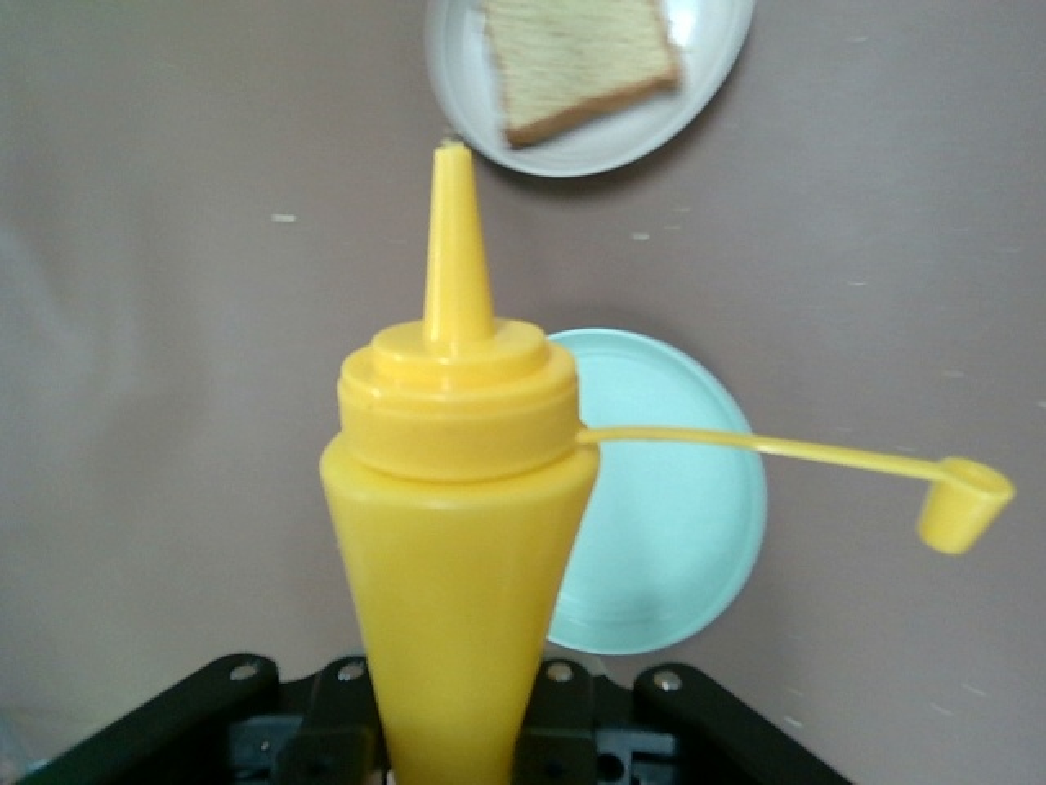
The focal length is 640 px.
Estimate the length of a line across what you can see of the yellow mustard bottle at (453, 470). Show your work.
Physical size ≈ 3.9 cm
Edges: (336, 437), (584, 507)
Size in the image = √((584 − 336)² + (507 − 437)²) = 258 px
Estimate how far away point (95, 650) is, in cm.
59.9
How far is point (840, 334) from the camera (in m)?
0.355
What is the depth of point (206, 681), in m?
0.109
